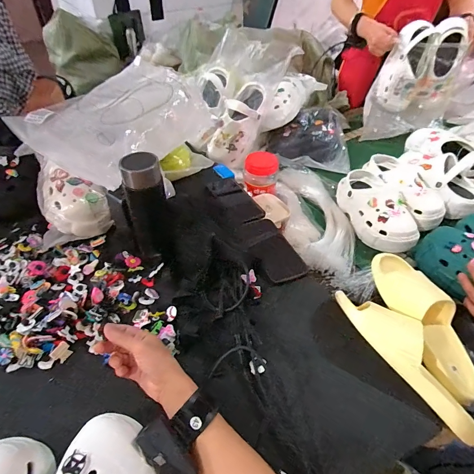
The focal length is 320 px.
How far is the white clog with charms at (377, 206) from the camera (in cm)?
79.1
